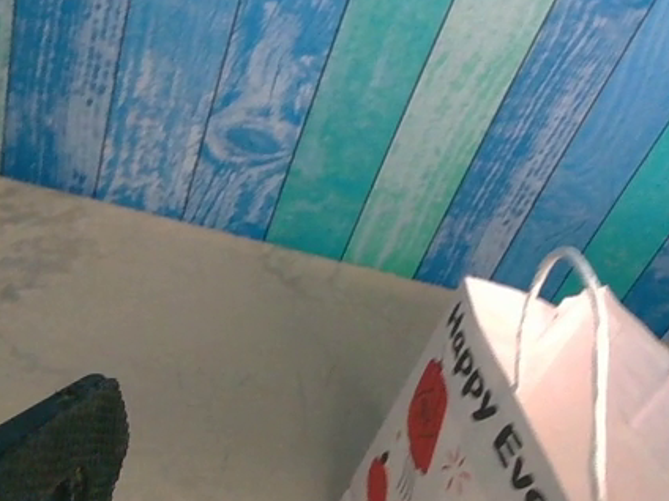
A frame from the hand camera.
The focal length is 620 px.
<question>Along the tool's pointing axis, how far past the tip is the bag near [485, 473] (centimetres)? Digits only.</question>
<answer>12.5</answer>
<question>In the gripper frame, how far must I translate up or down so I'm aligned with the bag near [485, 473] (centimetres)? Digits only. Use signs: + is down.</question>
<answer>17.4</answer>
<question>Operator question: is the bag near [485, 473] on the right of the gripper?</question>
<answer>yes</answer>
